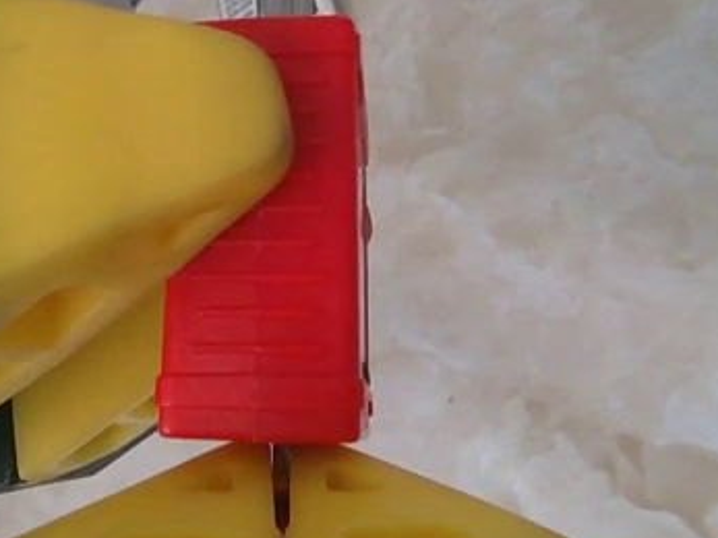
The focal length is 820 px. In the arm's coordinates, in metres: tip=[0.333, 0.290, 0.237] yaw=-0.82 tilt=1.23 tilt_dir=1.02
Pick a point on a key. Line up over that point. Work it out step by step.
Key: at (276, 466)
Where the gripper would land: (274, 479)
Gap right in the image ≈ 0.007 m
Gap up in the image ≈ -0.003 m
Image right, in the arm's axes = (cos(yaw), sin(yaw)) = (cos(-0.82), sin(-0.82)) = (0.682, -0.731)
Image up, in the arm's axes = (-sin(yaw), cos(yaw)) = (0.731, 0.682)
Move = gap right × image right + gap up × image up = 0.007 × (0.682, -0.731) + (-0.003) × (0.731, 0.682) = (0.003, -0.007) m
New position = tip + move = (0.333, 0.290) + (0.003, -0.007) = (0.336, 0.283) m
Distance to move = √(0.003² + (-0.007)²) = 0.008 m
Already lined up (within 0.02 m)? 0.008 < 0.02, so yes
